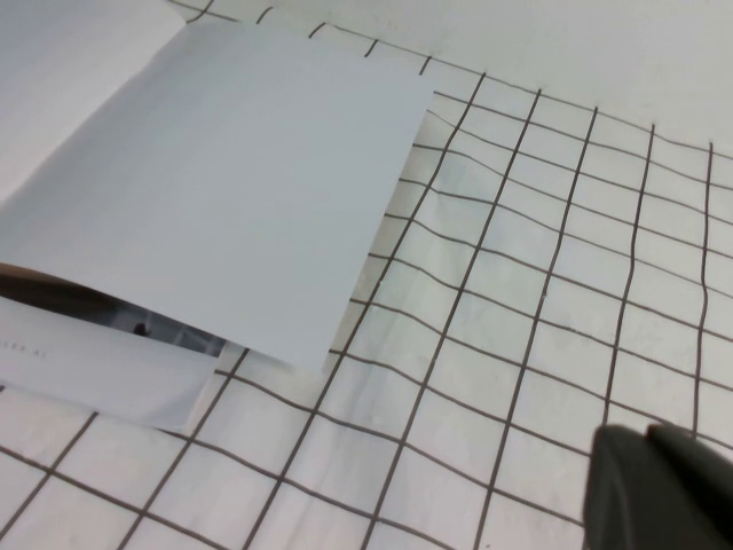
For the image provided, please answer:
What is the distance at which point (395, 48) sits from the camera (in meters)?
0.58

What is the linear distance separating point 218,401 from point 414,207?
19.0cm

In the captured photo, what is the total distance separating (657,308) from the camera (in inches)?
17.00

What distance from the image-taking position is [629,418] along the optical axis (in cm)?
37.6

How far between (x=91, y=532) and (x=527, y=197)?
1.111 feet

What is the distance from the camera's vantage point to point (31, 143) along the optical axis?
0.42 metres

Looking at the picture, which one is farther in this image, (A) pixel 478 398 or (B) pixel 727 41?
(B) pixel 727 41

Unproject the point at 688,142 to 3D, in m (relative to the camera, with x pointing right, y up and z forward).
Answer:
(0.256, 0.116, 0.554)

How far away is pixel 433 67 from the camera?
57.2cm

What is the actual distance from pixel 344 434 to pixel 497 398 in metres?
0.09

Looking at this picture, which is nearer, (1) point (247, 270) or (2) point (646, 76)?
(1) point (247, 270)

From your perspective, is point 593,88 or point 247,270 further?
point 593,88

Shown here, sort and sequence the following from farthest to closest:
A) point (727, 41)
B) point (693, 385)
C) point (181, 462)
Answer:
point (727, 41) → point (693, 385) → point (181, 462)

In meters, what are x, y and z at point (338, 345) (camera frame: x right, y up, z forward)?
(-0.014, -0.030, 0.378)

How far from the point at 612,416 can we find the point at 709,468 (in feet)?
0.96

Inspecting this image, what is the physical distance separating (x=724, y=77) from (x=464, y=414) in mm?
351

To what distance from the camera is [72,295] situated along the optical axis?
368 mm

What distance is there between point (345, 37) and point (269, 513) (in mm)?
414

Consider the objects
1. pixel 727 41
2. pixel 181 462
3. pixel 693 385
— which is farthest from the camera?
pixel 727 41

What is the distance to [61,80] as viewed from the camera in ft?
1.52

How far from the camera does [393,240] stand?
0.44 meters

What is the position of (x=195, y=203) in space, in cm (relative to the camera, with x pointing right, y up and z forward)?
(-9.8, 5.0, 40.2)

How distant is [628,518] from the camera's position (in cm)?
9.1
